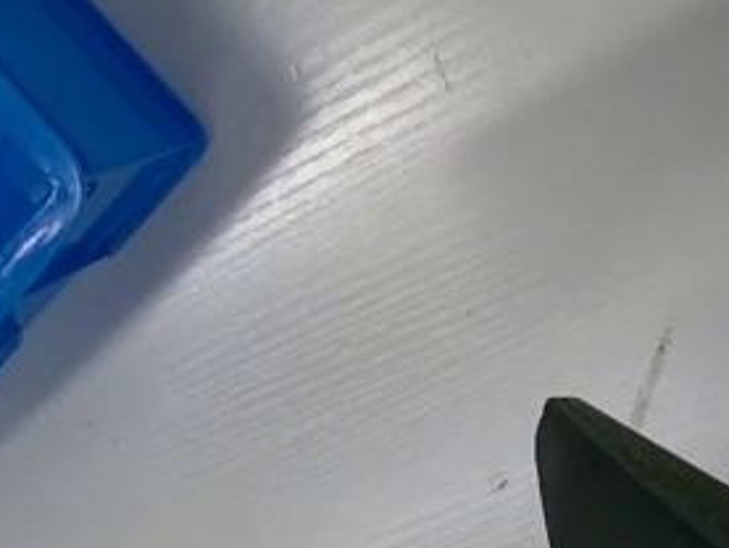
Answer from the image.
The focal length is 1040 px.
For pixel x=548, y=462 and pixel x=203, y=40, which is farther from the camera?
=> Pixel x=203, y=40 sits farther back.
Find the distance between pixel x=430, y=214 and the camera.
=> It's roughly 29.9 centimetres from the lens.
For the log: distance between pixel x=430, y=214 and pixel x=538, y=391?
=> Best guess: 6.0 centimetres.
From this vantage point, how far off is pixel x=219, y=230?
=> 31.8 centimetres from the camera.
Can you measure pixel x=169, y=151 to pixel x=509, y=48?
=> Roughly 9.6 centimetres.
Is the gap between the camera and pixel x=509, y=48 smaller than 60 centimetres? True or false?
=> True
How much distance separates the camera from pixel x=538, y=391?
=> Maybe 30.4 centimetres.
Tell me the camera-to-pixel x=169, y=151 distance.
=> About 28.0 centimetres from the camera.
